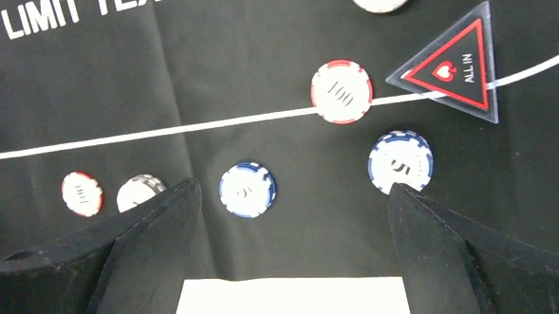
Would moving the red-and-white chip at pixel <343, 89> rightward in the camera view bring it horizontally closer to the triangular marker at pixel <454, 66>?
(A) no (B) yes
B

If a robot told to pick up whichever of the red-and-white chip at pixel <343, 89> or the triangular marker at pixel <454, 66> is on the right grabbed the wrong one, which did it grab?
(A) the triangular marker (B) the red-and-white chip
B

